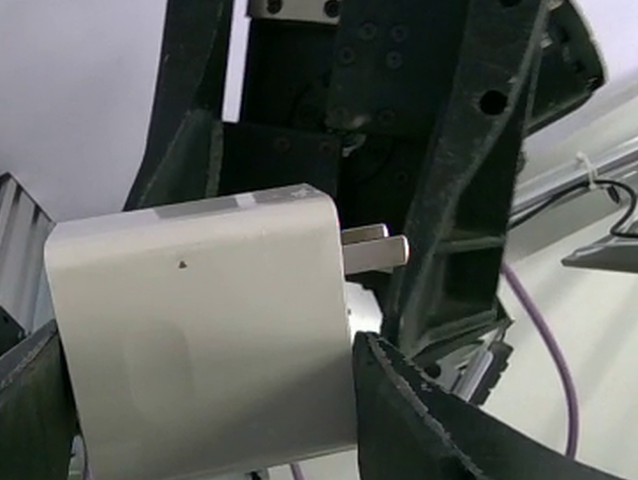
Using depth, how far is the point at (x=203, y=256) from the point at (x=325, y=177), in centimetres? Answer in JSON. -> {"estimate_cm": 10.2}
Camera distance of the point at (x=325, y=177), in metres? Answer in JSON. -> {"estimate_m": 0.223}
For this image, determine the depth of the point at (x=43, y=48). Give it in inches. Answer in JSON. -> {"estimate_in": 23.7}
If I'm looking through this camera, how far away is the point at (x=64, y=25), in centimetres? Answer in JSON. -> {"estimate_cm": 59.6}
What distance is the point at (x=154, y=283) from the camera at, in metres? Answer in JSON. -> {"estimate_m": 0.124}
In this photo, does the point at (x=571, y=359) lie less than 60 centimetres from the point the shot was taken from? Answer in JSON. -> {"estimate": false}
